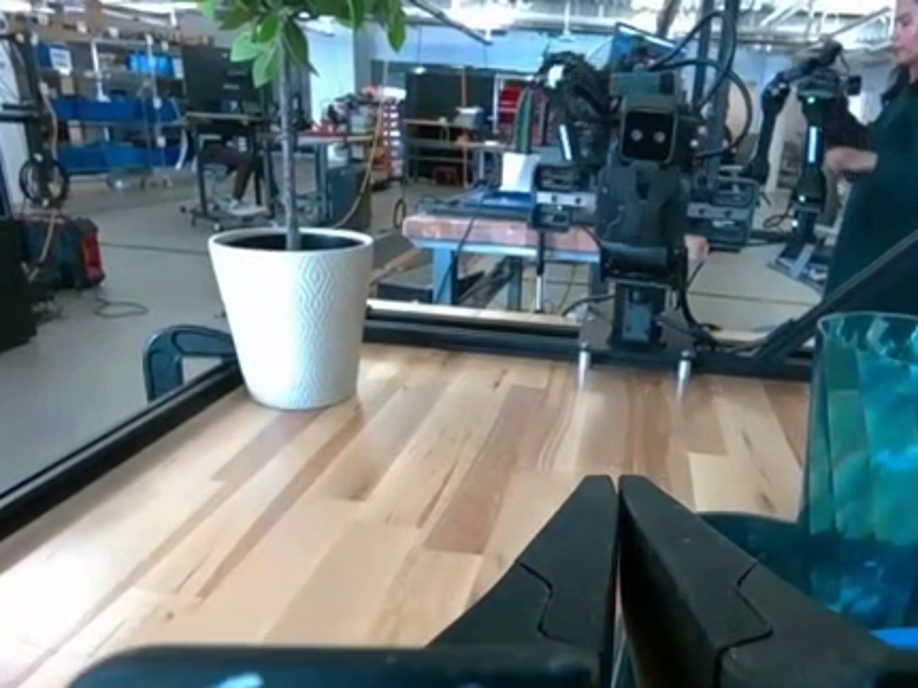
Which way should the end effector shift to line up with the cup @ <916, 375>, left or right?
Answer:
Right
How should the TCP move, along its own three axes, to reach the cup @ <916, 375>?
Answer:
Right 0.142 meters / down 0.039 meters / forward 0.182 meters
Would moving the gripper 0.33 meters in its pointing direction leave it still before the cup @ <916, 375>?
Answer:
No
